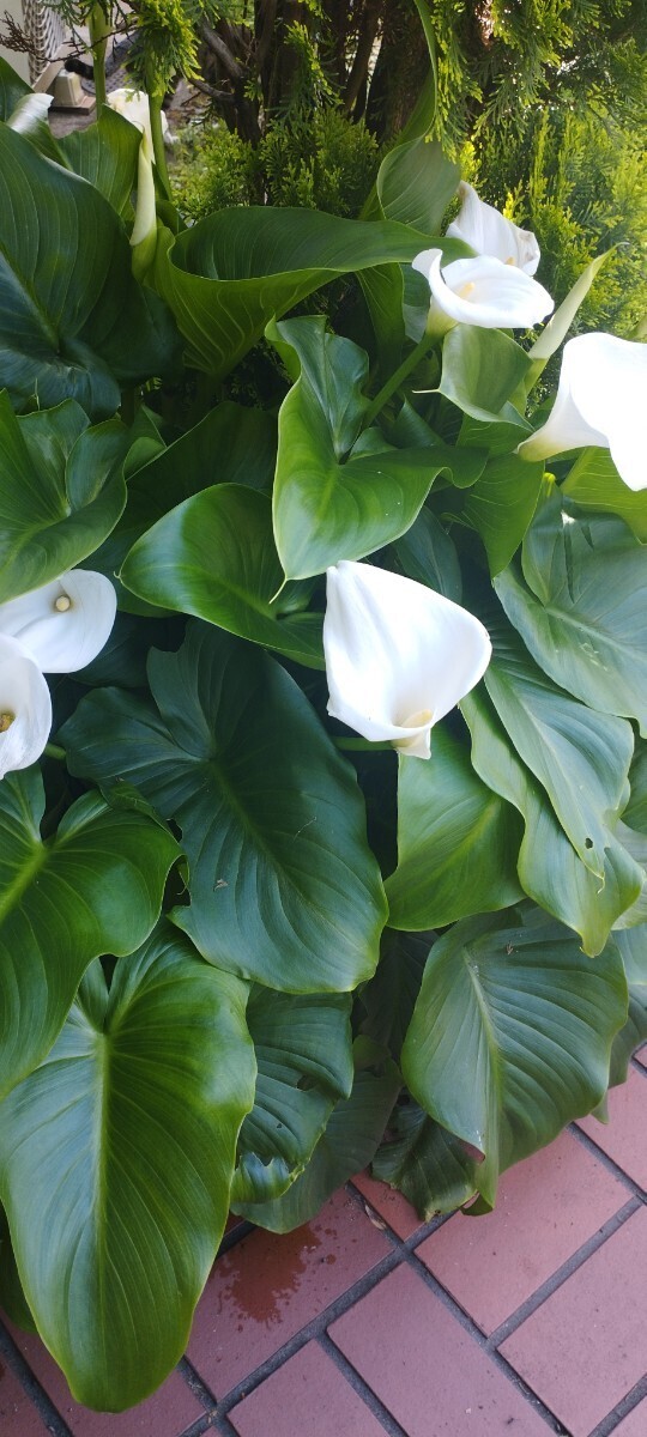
Quick one: depth of the point at [599, 981]? Report lengths in metres. 1.21 m
in the picture how much farther away the point at [646, 1126] is than the point at [212, 1004]
Report lengths in metres. 0.47 m
Tell me the distance from the viewpoint to the large green leaf at [246, 811]. Report lengths in metres. 1.08 m
